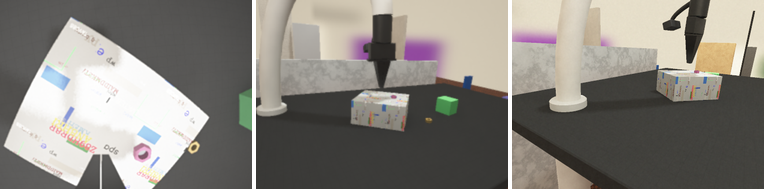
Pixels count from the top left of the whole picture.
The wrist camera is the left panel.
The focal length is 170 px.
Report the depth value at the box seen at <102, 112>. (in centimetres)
Estimated at 14.7 cm.

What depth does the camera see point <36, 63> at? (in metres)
0.197 m, roughly.

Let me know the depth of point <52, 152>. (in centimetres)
Roughly 14.5 cm.

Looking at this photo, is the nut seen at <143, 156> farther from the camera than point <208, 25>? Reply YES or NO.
NO

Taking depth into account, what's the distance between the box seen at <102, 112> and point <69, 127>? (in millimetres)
I'd say 32 mm.

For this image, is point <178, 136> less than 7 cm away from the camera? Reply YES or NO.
NO

